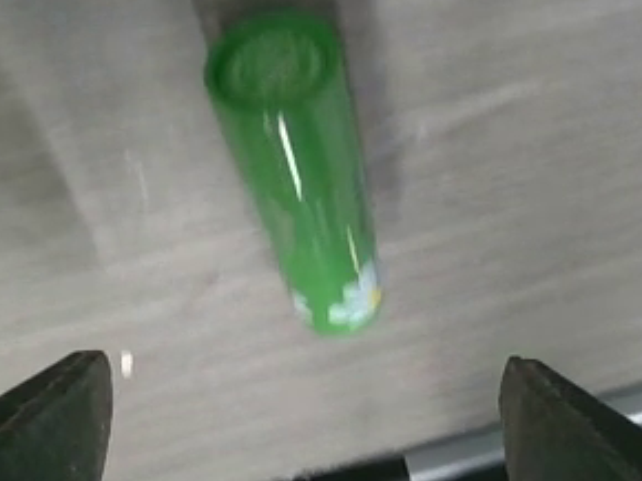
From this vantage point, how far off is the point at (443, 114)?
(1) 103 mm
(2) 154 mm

2

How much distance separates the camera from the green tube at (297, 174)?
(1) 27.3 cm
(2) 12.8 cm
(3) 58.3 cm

2

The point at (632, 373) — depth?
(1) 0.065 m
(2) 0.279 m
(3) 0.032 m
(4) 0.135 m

2

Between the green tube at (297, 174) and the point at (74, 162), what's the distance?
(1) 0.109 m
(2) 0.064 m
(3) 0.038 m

3

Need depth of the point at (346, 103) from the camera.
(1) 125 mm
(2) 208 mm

1

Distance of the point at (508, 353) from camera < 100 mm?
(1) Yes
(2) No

2

